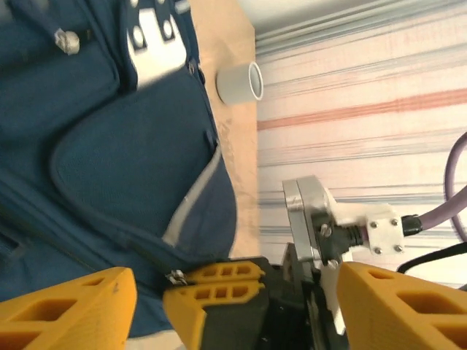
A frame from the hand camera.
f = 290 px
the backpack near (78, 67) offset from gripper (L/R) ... 10.5 centimeters left.
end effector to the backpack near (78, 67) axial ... 13.0 centimeters.
